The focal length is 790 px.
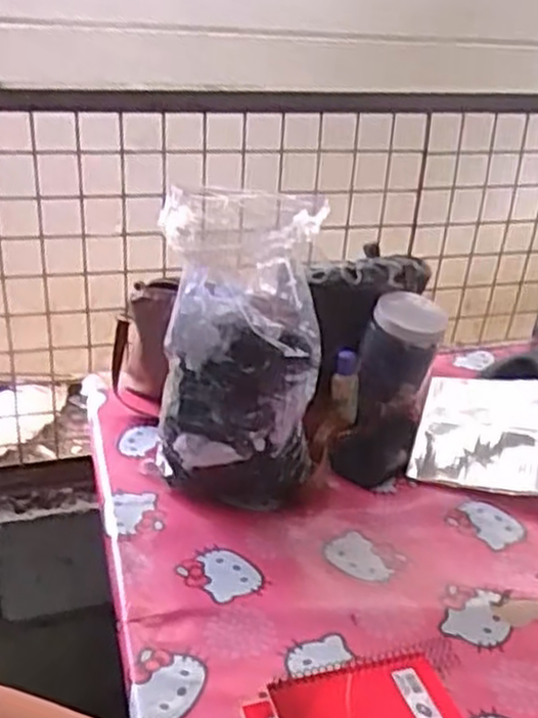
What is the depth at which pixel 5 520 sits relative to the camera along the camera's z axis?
3.834 ft

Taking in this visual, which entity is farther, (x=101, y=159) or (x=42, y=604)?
(x=42, y=604)

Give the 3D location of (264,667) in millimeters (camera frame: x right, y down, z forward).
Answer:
(-4, 275, 689)

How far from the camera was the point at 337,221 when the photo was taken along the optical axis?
1141 millimetres

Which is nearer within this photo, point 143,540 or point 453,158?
point 143,540

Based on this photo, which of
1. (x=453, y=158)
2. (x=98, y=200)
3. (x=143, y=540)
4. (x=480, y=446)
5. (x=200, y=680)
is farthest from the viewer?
(x=480, y=446)

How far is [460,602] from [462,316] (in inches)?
24.50

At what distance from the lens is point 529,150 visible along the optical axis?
4.001 ft

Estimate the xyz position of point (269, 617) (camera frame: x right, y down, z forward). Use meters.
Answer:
(0.000, 0.246, 0.741)

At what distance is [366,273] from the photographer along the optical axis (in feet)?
3.328

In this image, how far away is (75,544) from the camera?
120.9 cm

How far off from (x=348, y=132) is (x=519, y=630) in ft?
2.252

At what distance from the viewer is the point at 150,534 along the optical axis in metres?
0.839

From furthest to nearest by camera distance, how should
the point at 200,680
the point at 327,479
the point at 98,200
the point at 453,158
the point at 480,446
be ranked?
the point at 480,446 > the point at 453,158 > the point at 98,200 > the point at 327,479 > the point at 200,680

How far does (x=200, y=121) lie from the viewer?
103.1 centimetres

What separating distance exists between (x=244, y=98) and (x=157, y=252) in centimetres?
22.6

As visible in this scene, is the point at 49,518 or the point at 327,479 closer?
the point at 327,479

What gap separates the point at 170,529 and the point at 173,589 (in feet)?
0.302

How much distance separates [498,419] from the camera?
128.2cm

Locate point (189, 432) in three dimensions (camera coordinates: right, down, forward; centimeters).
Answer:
(-8.7, 8.1, 87.2)

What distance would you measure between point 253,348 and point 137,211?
1.083ft

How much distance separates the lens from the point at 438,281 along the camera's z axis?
1.251 metres

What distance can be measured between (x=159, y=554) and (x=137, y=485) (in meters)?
0.134
